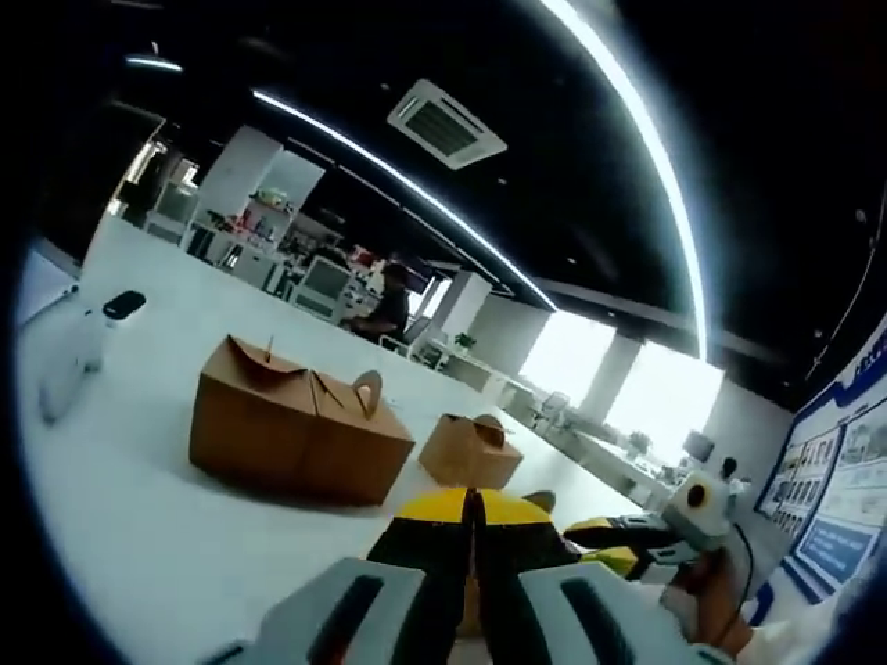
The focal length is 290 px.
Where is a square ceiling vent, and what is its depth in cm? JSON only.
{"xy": [430, 117], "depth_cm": 177.9}
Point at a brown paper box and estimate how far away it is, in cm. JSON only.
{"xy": [466, 453], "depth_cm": 35.3}
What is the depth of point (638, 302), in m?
3.808
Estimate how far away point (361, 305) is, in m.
3.149
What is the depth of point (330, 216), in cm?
516.1
